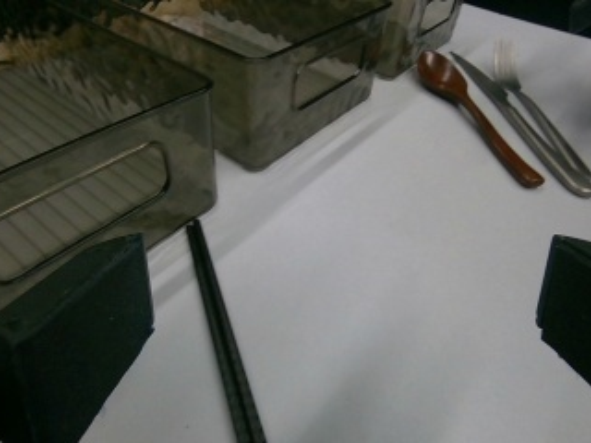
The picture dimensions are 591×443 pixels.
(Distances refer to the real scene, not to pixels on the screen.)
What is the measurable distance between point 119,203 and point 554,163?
0.302 metres

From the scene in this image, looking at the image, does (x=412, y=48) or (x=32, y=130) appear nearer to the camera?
(x=32, y=130)

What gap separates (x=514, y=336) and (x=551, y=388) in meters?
0.027

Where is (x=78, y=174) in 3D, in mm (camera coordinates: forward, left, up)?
(160, 86, 19)

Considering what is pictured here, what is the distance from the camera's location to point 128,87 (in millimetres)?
243

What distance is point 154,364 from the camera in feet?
0.580

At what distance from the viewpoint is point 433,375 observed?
181 millimetres

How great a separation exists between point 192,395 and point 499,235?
0.646 ft

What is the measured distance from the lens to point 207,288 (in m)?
0.203

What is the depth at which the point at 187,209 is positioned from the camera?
0.224 meters

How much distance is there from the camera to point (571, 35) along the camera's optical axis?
0.483 m

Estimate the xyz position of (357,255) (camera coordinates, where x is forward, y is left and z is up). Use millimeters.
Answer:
(226, -35, -19)

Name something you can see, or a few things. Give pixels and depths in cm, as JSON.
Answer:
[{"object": "chopsticks", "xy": [222, 340], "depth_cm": 18.5}]

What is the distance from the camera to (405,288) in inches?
8.39

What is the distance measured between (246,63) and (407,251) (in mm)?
137

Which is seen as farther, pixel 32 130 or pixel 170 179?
pixel 32 130

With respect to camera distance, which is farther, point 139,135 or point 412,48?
point 412,48

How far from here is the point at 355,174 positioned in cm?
27.5
